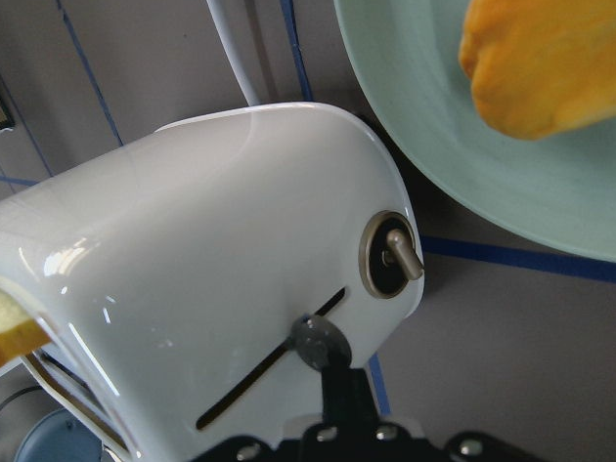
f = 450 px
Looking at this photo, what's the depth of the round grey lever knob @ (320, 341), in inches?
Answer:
6.3 in
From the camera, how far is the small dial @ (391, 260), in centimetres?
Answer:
19.8 cm
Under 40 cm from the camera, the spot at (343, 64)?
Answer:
yes
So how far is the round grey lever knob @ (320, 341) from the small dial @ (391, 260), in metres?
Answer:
0.056 m
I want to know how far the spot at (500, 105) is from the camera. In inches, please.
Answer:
5.8 in
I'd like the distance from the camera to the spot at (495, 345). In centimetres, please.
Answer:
24.4 cm
